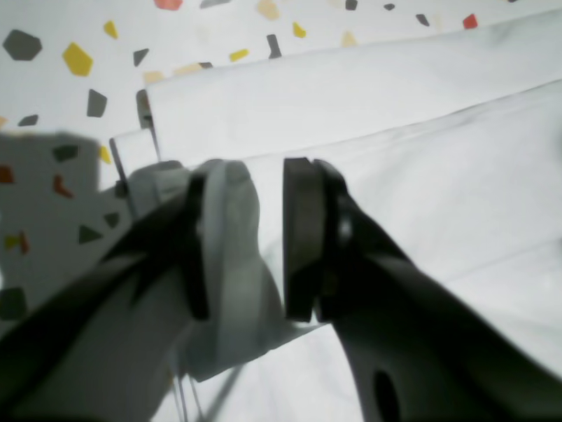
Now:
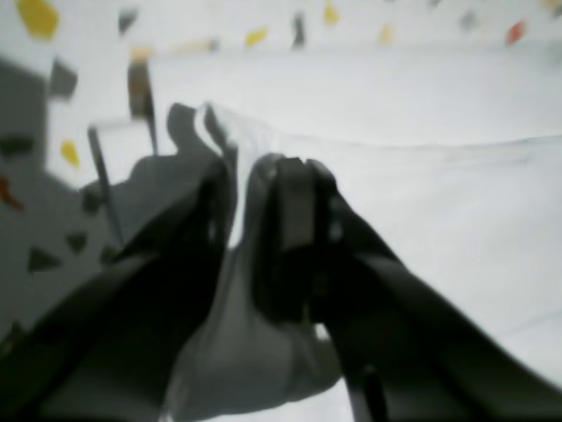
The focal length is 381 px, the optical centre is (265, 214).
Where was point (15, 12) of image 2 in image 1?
[62, 62]
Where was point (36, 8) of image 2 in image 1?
[76, 57]
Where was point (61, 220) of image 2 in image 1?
[100, 204]
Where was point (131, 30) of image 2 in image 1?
[143, 63]
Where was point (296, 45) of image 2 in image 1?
[271, 58]
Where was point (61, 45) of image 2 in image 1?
[94, 80]
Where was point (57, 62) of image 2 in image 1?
[91, 92]
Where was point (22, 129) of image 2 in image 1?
[70, 141]
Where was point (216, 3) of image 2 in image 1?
[205, 35]
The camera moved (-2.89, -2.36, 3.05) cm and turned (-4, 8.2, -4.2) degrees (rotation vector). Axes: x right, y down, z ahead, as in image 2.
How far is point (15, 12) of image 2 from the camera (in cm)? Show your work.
In image 1: (62, 62)
Lens distortion: small
Corrected for the turn = (62, 62) rotated by (4, -8.2, 4.2) degrees = (-8, -5)
Disparity in x = -8 - 15 = -23 px
Pixels from centre = -8 - 265 = -273 px
Depth = (focal length * move right - pixels from centre * move ahead) / disparity = (381 * (-2.89) - (-273) * 3.05) / (-23) = (-1101.09 - (-832.65)) / (-23) = -268.44 / (-23) = 11.7 cm
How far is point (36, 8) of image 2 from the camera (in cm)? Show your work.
In image 1: (76, 57)
Lens distortion: small
Corrected for the turn = (76, 57) rotated by (4, -8.2, 4.2) degrees = (9, -8)
Disparity in x = 9 - 36 = -27 px
Pixels from centre = 9 - 265 = -256 px
Depth = (focal length * move right - pixels from centre * move ahead) / disparity = (381 * (-2.89) - (-256) * 3.05) / (-27) = (-1101.09 - (-780.8)) / (-27) = -320.29 / (-27) = 11.9 cm
